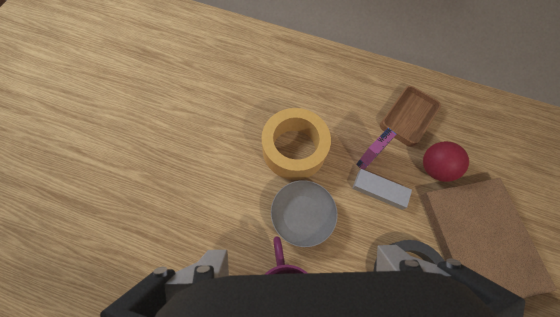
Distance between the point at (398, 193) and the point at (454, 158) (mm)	97
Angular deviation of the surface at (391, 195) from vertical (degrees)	90
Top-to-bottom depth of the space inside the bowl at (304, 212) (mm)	21
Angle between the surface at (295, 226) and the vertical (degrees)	90
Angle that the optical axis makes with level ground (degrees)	68
